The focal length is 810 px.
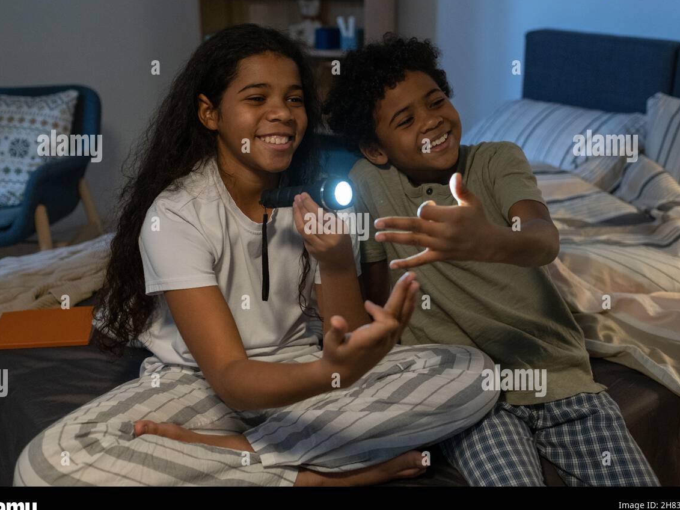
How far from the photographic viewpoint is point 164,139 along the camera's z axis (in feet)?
4.43

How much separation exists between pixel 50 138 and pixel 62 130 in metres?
0.06

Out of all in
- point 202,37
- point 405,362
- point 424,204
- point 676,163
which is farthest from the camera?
point 202,37

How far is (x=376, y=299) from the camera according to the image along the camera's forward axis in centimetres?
146

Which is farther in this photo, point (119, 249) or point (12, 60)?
point (12, 60)

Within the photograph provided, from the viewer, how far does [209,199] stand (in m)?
1.27

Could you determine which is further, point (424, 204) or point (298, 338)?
point (298, 338)

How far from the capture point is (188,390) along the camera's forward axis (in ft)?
4.15

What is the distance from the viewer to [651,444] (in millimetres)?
1361

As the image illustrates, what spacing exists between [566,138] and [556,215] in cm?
41

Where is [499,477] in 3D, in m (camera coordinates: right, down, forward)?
(0.23, 0.32, 1.16)

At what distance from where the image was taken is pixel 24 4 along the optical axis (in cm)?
376

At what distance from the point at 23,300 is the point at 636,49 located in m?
1.97

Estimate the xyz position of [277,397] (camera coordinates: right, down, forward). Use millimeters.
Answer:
(-79, 180, 1026)

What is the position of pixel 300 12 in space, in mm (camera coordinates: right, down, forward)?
(-187, -1139, 3814)

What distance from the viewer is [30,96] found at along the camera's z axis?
10.3ft

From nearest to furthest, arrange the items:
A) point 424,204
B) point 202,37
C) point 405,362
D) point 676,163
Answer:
point 424,204 < point 405,362 < point 676,163 < point 202,37

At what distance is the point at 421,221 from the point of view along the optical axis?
40.0 inches

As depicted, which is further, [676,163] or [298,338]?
[676,163]

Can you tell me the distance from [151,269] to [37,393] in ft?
1.32

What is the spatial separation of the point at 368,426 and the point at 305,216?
0.31 meters

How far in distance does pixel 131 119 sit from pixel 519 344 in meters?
3.10

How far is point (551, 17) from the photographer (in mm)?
3003
